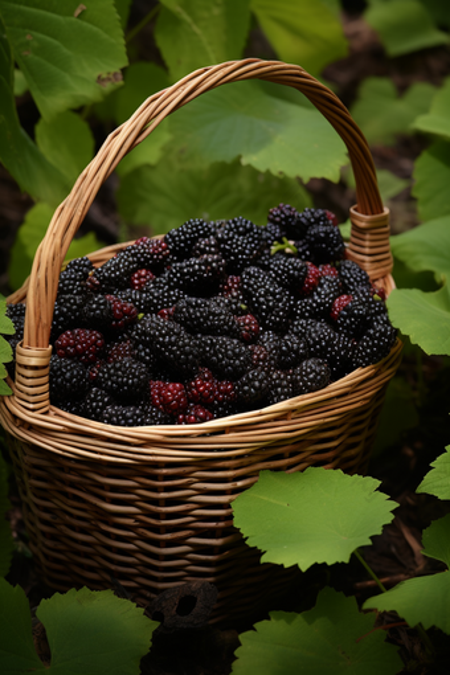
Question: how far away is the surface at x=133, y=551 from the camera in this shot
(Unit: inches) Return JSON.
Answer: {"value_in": 15.8}

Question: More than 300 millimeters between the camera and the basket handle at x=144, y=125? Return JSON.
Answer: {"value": true}

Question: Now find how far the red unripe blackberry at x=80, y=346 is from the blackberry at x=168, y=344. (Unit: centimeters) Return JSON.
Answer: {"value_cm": 4.5}

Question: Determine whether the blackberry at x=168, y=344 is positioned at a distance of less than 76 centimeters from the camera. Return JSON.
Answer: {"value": true}

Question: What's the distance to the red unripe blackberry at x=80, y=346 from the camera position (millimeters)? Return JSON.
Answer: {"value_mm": 419}

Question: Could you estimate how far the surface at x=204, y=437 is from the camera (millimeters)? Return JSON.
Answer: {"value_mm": 375}

